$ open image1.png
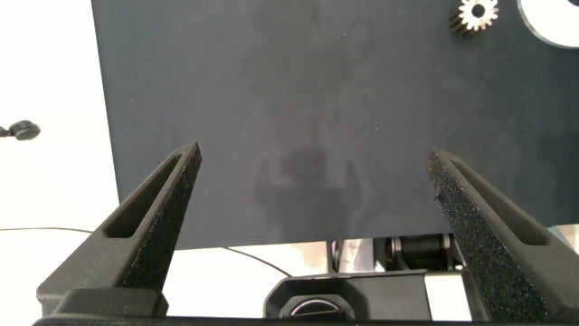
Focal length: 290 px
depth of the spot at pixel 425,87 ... 0.363 m.
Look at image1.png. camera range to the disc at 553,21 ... 0.339 m.
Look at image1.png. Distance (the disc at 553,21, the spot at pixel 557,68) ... 0.055 m.
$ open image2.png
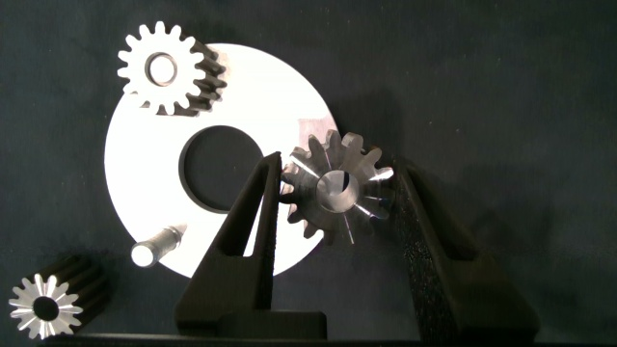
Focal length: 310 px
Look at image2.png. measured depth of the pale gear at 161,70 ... 0.143 m.
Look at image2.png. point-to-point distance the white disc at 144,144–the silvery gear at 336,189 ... 0.118 m.
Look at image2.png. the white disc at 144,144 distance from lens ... 0.173 m.
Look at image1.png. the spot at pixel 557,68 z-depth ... 0.352 m.
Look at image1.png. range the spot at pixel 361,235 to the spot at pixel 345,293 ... 0.096 m.
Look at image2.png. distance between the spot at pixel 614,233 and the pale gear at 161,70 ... 0.263 m.
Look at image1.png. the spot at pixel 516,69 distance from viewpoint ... 0.355 m.
